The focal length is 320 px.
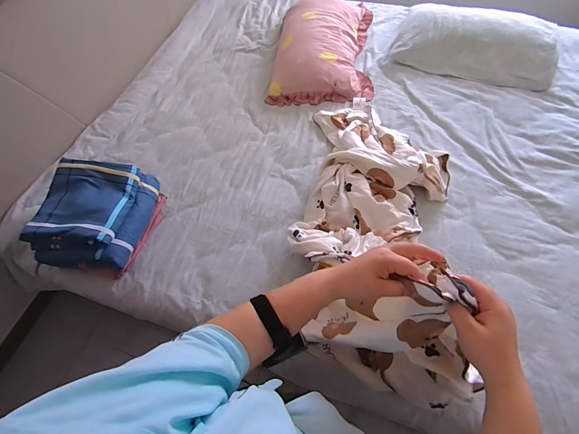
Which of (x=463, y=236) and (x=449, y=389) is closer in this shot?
(x=449, y=389)

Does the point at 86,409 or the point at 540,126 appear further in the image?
the point at 540,126

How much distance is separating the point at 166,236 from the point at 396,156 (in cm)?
83.4

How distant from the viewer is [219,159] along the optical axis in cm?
126.9

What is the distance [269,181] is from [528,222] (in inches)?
34.18

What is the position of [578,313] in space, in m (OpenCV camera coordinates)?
(0.796, 0.266, 0.886)

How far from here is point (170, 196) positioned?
3.946ft

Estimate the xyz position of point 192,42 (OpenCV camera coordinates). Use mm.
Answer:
(-501, -899, 1656)

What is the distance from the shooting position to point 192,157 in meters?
1.298

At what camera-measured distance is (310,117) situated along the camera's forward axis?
4.429 feet

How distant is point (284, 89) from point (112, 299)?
1.043 metres

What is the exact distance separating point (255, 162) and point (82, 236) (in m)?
0.627

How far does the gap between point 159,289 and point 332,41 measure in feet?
4.091

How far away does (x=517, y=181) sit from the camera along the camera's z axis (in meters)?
1.123

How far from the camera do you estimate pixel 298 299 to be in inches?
16.97

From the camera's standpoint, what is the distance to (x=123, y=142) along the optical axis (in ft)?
4.446

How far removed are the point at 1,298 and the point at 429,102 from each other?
1962 mm

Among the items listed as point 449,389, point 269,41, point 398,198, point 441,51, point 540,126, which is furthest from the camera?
point 269,41

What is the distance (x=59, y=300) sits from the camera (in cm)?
155.5

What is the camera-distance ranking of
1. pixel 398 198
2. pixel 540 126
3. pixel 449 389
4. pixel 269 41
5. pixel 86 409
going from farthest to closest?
pixel 269 41 > pixel 540 126 > pixel 398 198 > pixel 449 389 > pixel 86 409

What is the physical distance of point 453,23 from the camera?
4.615ft

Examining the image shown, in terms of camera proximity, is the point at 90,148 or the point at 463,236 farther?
the point at 90,148

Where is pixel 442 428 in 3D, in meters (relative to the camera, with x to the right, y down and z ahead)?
(0.391, 0.541, 0.821)
